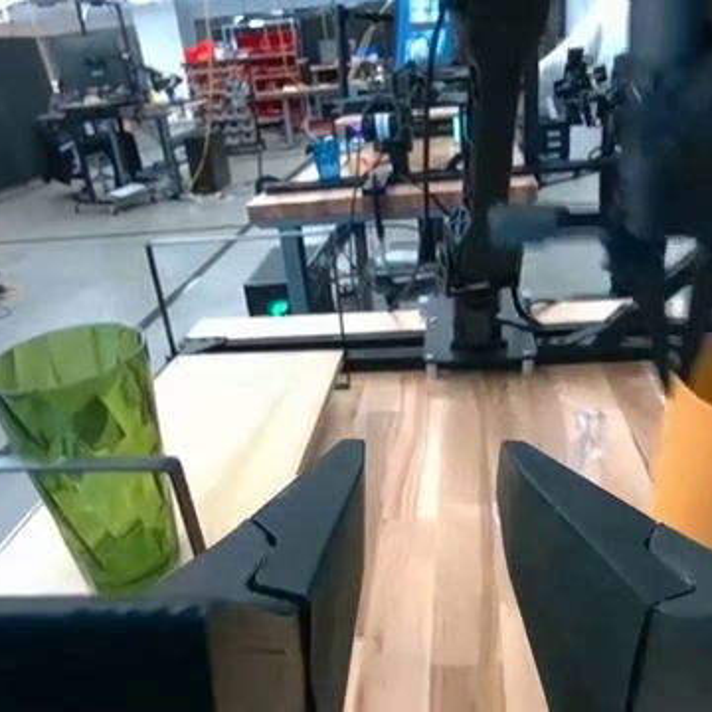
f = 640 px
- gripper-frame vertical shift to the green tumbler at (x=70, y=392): 7.3 centimeters down
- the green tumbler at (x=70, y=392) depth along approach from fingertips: 21.0 centimeters
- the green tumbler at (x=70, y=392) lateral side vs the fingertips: left
